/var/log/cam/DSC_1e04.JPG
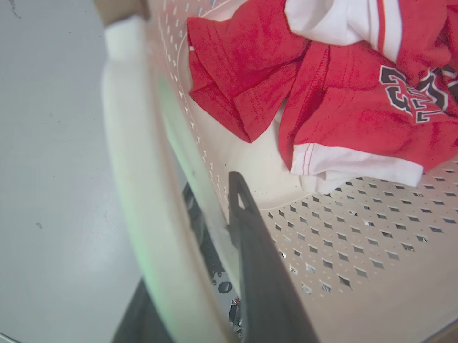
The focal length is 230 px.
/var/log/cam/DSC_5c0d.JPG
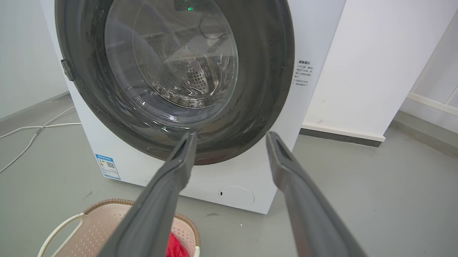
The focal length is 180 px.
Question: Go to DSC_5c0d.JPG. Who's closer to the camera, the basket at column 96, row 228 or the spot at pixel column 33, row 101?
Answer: basket at column 96, row 228

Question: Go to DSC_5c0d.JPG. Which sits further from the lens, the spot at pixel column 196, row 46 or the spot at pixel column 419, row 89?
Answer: spot at pixel column 419, row 89

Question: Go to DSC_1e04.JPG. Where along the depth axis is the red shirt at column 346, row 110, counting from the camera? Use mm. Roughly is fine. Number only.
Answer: 208

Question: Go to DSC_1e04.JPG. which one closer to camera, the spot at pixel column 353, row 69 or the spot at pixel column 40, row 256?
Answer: spot at pixel column 353, row 69

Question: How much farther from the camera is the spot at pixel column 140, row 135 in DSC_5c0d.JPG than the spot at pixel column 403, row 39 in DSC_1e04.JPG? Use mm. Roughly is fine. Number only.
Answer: 306

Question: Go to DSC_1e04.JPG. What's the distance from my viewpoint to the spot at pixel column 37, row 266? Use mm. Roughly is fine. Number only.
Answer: 415

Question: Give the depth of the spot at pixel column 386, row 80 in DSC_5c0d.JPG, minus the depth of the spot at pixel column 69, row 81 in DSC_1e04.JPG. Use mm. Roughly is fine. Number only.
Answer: 407

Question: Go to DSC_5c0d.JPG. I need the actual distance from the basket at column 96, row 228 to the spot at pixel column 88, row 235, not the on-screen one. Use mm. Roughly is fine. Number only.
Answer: 22

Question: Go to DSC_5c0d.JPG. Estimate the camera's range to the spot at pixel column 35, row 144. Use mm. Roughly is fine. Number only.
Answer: 838

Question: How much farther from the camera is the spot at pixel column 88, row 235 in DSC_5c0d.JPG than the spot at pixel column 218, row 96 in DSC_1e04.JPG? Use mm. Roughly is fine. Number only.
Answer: 196

